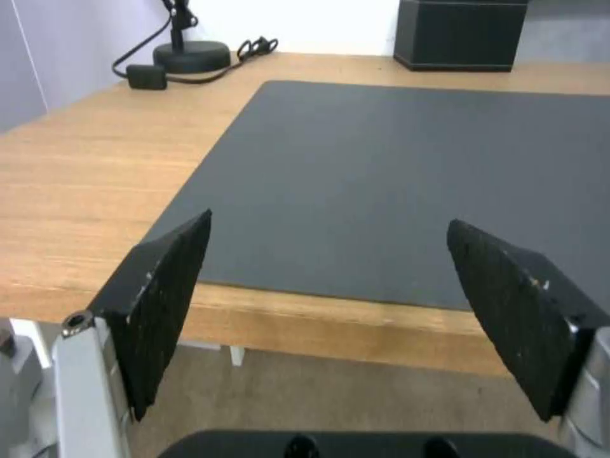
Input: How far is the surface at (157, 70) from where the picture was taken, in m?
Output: 0.468 m.
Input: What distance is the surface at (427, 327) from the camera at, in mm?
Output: 163 mm.
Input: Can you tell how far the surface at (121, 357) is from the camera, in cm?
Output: 7.7 cm.
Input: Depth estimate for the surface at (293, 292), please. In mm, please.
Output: 176 mm.
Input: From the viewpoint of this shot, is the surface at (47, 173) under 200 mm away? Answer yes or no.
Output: No.
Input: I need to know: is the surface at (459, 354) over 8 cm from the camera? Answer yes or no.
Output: Yes.
